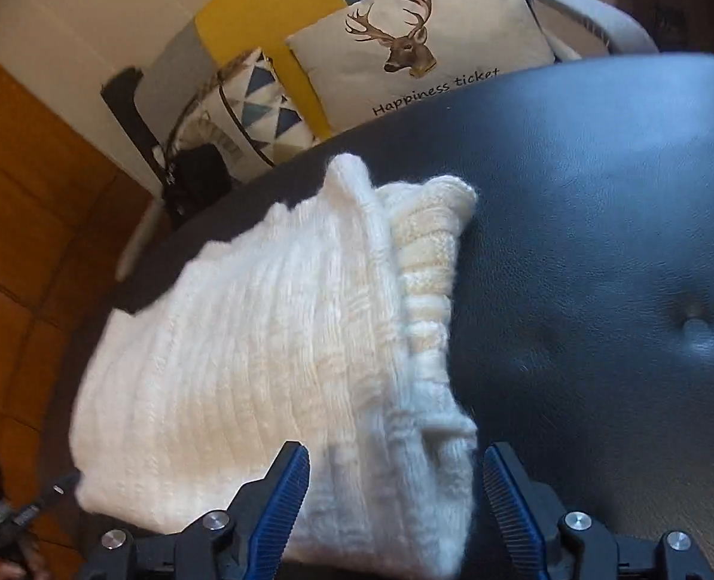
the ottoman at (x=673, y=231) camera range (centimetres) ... 13.1
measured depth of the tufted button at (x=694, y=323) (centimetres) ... 10.7
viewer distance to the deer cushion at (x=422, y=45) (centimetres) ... 57.2
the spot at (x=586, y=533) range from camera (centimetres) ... 5.2
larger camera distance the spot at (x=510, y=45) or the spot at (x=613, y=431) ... spot at (x=510, y=45)
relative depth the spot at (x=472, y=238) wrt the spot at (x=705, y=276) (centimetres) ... 8.2
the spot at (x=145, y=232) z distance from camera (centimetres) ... 96.3
